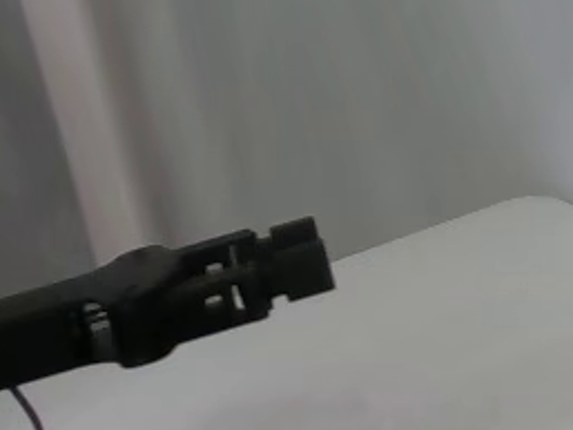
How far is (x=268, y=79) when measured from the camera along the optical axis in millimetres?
1184

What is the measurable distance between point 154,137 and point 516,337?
887mm

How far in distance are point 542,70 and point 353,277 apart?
170 mm

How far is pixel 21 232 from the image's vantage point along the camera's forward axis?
155.8cm

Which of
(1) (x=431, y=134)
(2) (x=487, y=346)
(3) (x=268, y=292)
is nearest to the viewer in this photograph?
(3) (x=268, y=292)

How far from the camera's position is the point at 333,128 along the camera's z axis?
109.8 cm

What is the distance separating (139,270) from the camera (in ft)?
1.531

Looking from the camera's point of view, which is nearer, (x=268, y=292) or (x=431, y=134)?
(x=268, y=292)

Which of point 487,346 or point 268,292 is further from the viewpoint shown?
point 487,346

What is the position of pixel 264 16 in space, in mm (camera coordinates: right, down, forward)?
(-19, -169, 1151)

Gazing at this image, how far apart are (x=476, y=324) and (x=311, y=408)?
0.106m

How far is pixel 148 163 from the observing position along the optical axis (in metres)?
1.572

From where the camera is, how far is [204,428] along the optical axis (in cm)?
65.8

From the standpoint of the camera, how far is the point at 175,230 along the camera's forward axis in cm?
156.5

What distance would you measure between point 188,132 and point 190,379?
2.394 feet

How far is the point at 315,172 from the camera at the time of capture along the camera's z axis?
1.156 meters

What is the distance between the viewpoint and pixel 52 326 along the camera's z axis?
1.495ft

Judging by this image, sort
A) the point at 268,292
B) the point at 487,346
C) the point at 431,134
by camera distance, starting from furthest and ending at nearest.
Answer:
the point at 431,134 → the point at 487,346 → the point at 268,292

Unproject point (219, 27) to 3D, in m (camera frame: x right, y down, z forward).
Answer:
(-0.062, -0.173, 1.246)

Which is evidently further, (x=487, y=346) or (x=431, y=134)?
(x=431, y=134)

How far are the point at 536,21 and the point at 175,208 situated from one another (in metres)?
0.797

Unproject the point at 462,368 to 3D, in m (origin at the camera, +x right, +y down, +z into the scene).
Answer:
(0.087, 0.076, 0.662)

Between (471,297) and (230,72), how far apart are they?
576 millimetres
